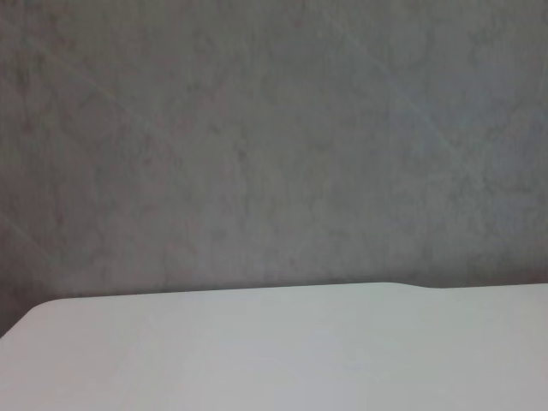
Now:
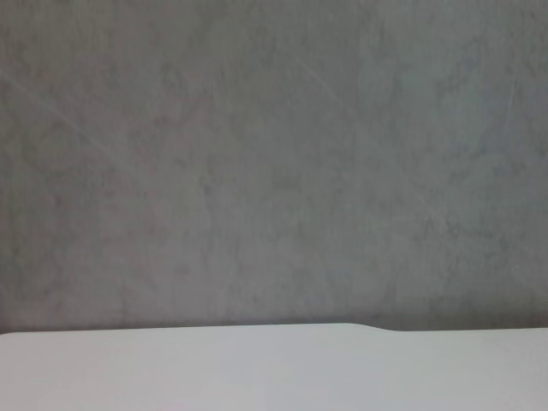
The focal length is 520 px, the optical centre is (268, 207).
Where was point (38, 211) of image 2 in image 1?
[79, 182]
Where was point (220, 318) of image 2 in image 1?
[258, 281]
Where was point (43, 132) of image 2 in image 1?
[80, 103]
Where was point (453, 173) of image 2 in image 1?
[489, 128]
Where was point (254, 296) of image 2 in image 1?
[291, 259]
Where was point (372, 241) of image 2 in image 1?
[407, 201]
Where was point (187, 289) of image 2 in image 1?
[225, 253]
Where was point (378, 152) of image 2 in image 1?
[413, 110]
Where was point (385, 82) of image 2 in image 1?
[419, 38]
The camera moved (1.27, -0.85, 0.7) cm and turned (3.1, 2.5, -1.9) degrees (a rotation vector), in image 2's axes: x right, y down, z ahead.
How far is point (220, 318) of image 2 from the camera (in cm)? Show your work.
In image 1: (258, 281)
Lens distortion: small
With the camera's turn undone = (258, 281) rotated by (-3.1, -2.5, 1.9) degrees = (232, 309)
Parallax in x = 232 - 220 = 12 px
Pixels from centre = 232 - 268 = -36 px
Depth = (focal length × move right - pixels from centre × move ahead) / parallax = (520 × 1.27 - (-36) × 0.7) / 12 = (660.4 - (-25.2)) / 12 = 685.6 / 12 = 57.1 cm
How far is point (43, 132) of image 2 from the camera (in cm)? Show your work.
In image 1: (80, 103)
Lens distortion: small
With the camera's turn undone = (80, 103) rotated by (-3.1, -2.5, 1.9) degrees = (59, 124)
Parallax in x = 59 - 43 = 16 px
Pixels from centre = 59 - 268 = -209 px
Depth = (focal length × move right - pixels from centre × move ahead) / parallax = (520 × 1.27 - (-209) × 0.7) / 16 = (660.4 - (-146.3)) / 16 = 806.7 / 16 = 50.4 cm
